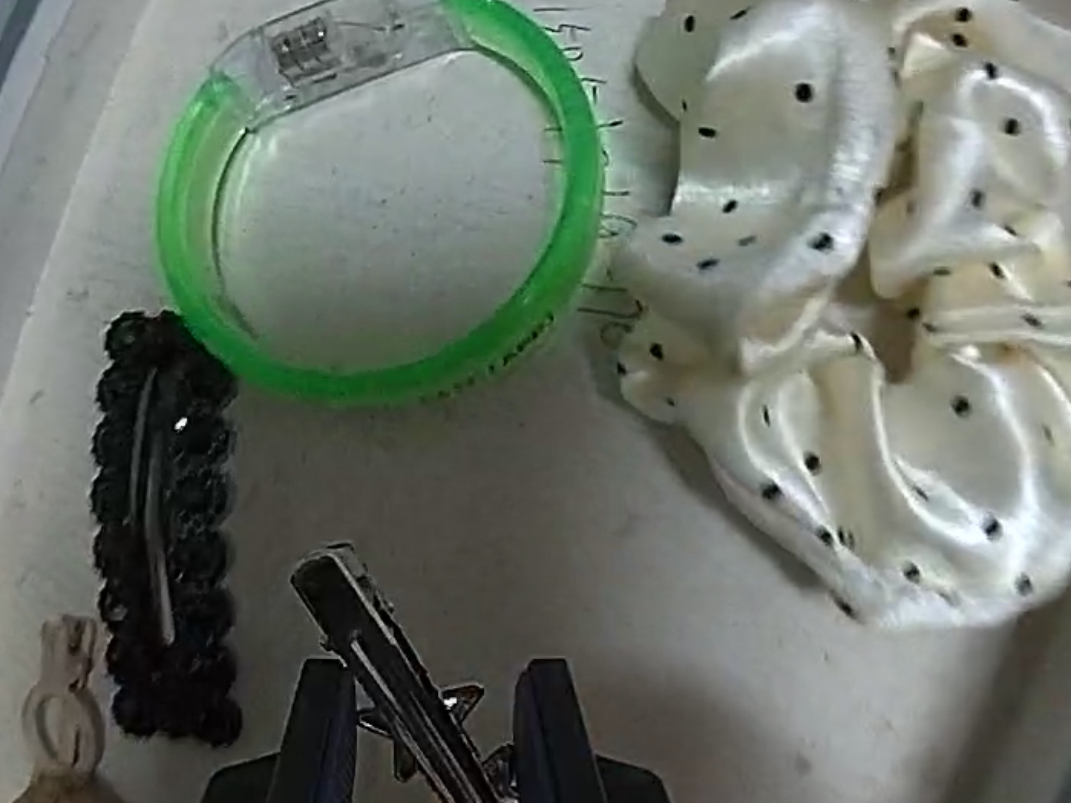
> Which horizontal direction in the camera image points from the black beaded clip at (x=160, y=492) toward the cream scrunchie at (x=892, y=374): right or left?
right
> Approaching the black beaded clip to sweep it over to the cream scrunchie: come at it from the left or right, in camera terms?
left
